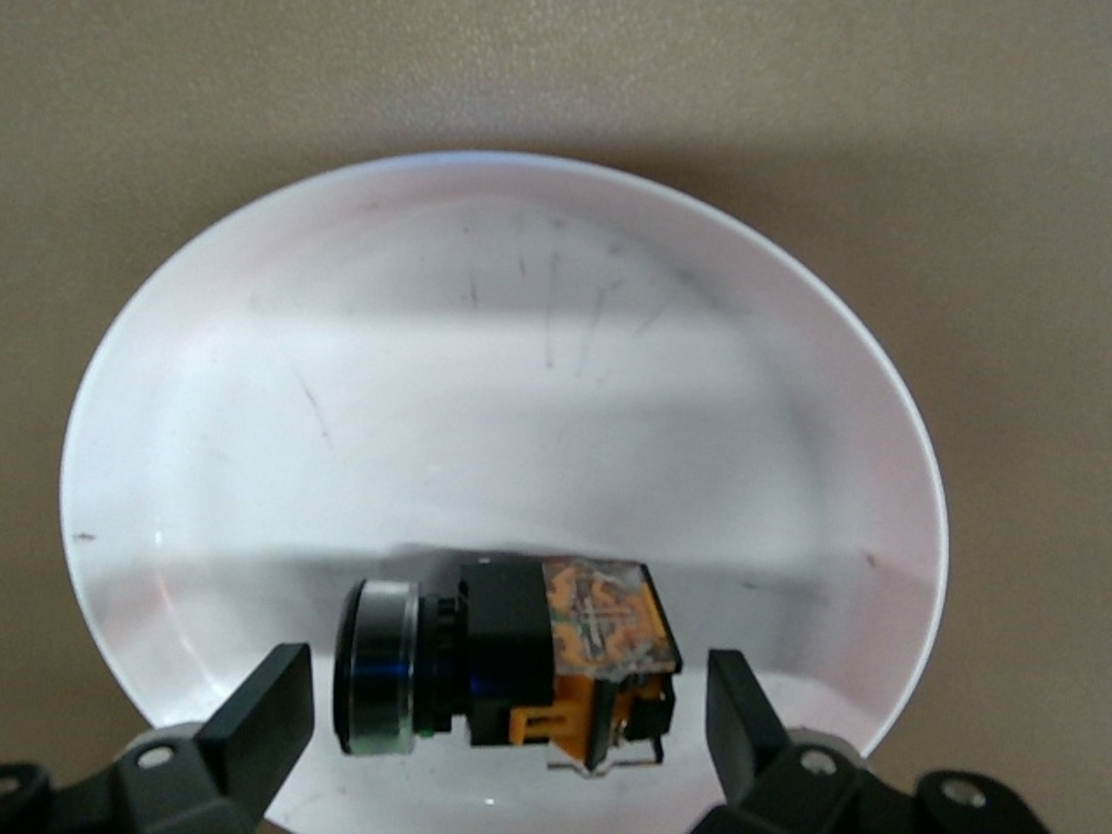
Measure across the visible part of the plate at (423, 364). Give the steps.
Real size: about 17.5 cm
Edges: (61, 493), (940, 493)
Apparent size = 940 - 61 = 879 px
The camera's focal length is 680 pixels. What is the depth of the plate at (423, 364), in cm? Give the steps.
Depth = focal length * real size / apparent size = 680 * 17.5 / 879 = 13.5 cm
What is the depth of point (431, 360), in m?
0.140
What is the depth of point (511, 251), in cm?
13.0
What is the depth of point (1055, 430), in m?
0.142
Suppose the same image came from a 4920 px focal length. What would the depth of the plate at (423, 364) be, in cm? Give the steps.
Depth = focal length * real size / apparent size = 4920 * 17.5 / 879 = 98.0 cm
